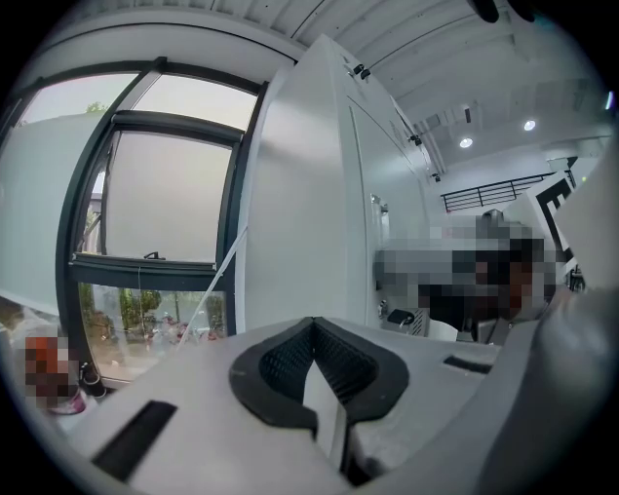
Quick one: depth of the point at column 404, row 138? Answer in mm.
About 323 millimetres.

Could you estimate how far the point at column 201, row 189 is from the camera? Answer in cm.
Approximately 69.2 centimetres.

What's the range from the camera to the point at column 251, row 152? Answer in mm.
I'd say 702 millimetres.

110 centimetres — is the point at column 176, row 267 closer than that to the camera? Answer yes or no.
Yes.

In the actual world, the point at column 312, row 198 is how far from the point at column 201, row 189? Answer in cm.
~85.2 centimetres

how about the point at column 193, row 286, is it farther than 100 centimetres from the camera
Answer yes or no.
No.

